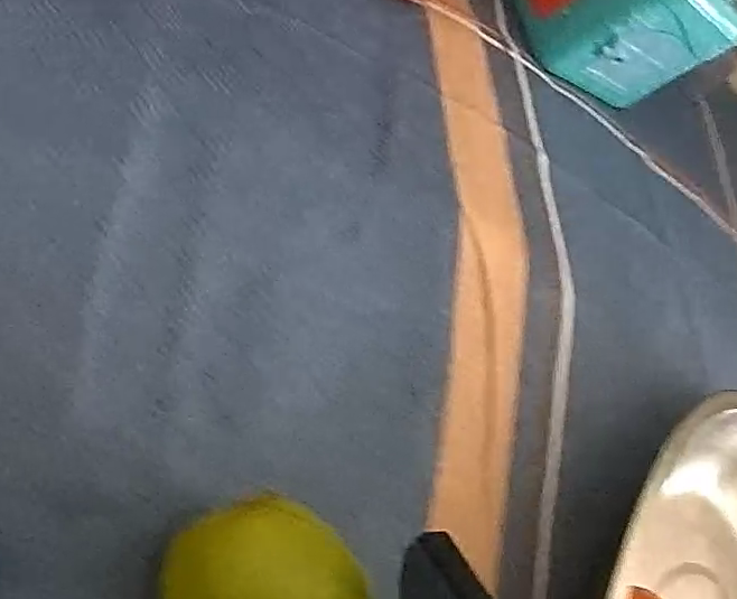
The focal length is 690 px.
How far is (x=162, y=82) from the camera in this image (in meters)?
0.16

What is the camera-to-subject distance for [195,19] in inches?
6.88

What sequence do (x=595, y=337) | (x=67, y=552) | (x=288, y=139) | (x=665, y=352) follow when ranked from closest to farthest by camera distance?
1. (x=67, y=552)
2. (x=288, y=139)
3. (x=595, y=337)
4. (x=665, y=352)

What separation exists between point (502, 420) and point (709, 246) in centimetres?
21.0

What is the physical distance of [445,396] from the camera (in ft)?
0.59

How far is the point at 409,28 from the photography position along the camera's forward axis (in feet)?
0.75

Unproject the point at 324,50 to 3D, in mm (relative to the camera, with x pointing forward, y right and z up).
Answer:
(198, -10, 75)

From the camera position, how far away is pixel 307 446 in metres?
0.15

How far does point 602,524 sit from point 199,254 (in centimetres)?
15.4

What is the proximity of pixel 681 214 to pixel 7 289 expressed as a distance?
304 mm

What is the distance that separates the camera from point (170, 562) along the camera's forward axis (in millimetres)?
113

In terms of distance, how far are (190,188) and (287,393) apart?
2.07 inches

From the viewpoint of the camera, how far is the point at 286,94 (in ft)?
0.60

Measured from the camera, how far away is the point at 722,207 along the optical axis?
368 mm

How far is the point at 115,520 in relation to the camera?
123 mm

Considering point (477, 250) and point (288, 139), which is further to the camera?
point (477, 250)

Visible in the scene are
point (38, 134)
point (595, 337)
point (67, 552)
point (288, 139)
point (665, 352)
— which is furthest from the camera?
point (665, 352)

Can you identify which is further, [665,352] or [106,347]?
[665,352]

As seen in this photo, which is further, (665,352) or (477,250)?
(665,352)

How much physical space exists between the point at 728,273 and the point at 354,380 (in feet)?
0.88

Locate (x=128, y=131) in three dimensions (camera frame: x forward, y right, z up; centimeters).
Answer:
(15.1, -5.5, 4.0)

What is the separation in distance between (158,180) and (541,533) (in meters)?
0.14

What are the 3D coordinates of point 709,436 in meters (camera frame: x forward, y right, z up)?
(0.228, 0.128, -0.046)
